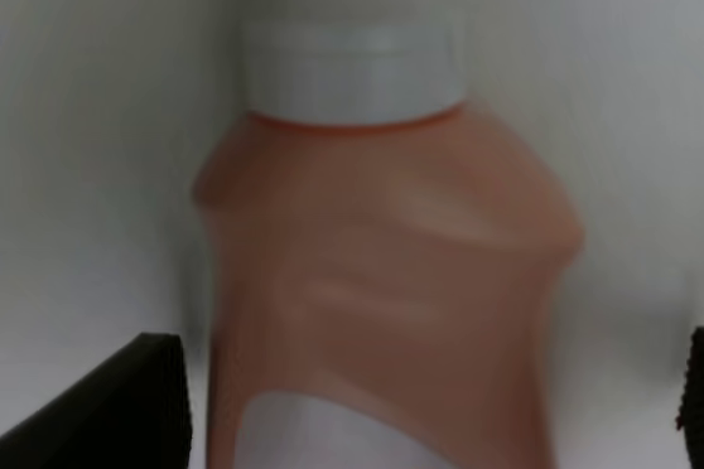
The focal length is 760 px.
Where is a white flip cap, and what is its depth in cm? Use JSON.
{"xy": [355, 46], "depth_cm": 10.8}
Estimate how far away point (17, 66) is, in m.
0.12
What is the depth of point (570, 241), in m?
0.12
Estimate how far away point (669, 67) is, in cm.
11.1
